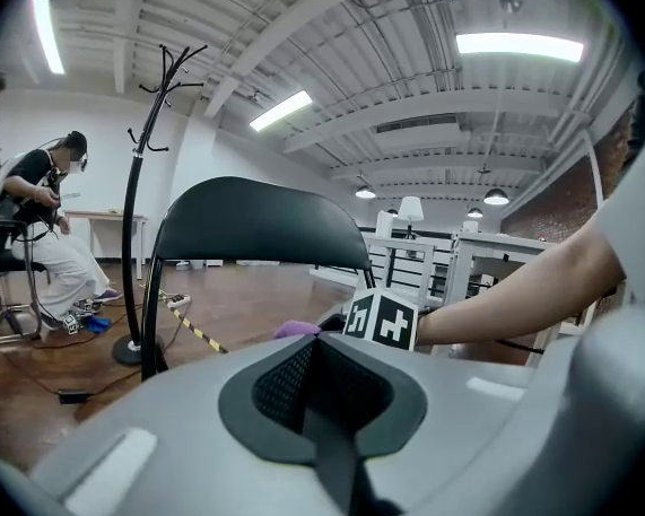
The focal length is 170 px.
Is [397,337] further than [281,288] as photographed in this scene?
No

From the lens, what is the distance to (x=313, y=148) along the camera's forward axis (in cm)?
368.7

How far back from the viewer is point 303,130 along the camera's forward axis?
306.5 cm

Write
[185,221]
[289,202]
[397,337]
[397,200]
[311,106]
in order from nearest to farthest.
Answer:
[397,337]
[185,221]
[289,202]
[311,106]
[397,200]

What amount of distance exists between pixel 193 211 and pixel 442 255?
4.067m

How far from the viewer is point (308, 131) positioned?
3.001 metres

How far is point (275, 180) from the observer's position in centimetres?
348.7

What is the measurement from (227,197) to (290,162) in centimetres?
408.9

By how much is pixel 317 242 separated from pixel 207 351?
921mm

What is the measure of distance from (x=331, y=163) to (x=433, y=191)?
3108 millimetres

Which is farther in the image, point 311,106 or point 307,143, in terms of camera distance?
point 307,143

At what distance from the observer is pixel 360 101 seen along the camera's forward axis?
2139 mm

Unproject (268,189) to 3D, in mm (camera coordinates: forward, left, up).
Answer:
(348, 119, 152)

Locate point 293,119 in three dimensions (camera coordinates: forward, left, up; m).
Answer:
(2.696, 0.536, 2.686)

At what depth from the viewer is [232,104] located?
2.145 metres

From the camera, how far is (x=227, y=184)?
0.299 m

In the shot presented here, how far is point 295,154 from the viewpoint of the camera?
3748 mm
